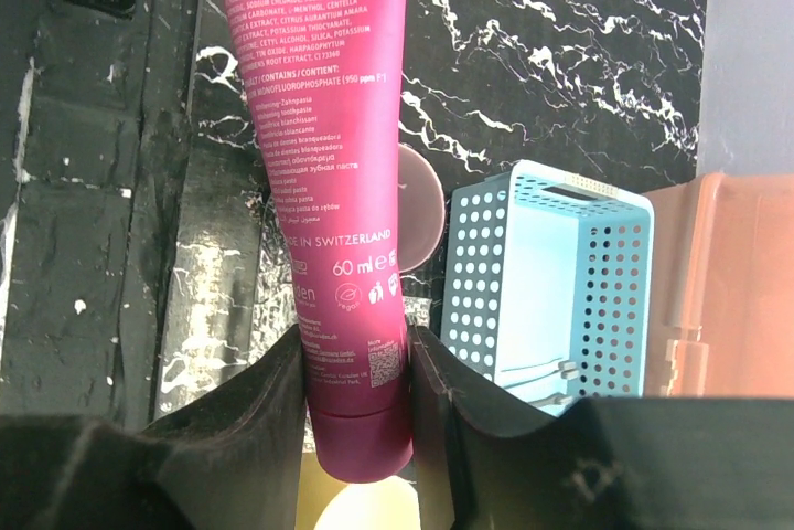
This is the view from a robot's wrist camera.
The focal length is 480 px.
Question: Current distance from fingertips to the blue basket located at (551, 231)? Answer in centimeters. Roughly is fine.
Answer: 43 centimetres

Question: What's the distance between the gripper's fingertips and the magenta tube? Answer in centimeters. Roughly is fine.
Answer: 8 centimetres

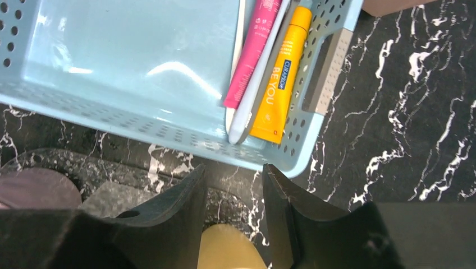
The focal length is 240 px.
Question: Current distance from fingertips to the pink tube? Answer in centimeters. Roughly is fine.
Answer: 15 centimetres

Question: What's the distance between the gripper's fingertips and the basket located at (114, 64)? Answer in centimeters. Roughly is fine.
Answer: 19 centimetres

